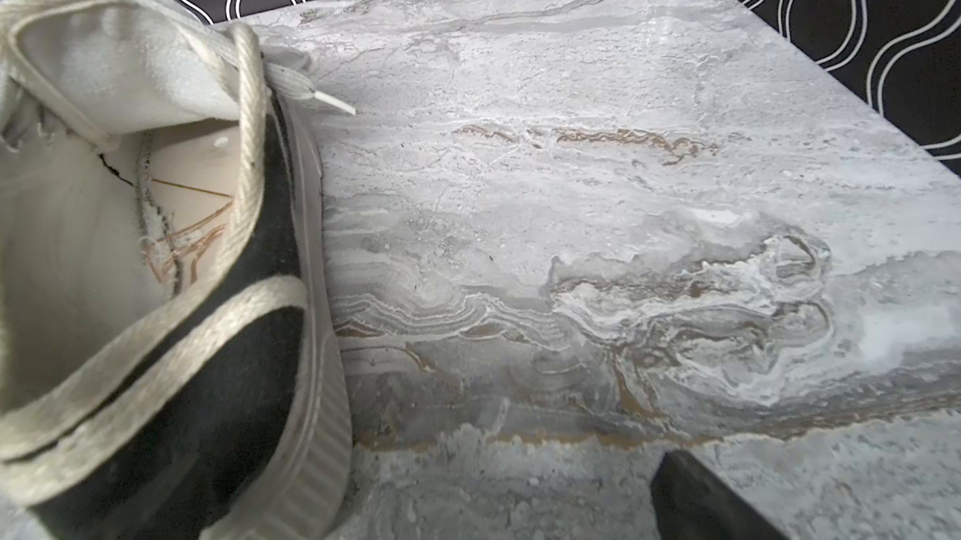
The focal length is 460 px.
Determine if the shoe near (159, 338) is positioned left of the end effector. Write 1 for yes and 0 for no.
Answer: 1
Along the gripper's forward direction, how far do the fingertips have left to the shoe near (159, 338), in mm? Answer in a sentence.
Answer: Moving straight along its axis, the tool tip reaches the level of the shoe near (159, 338) after 18 mm.
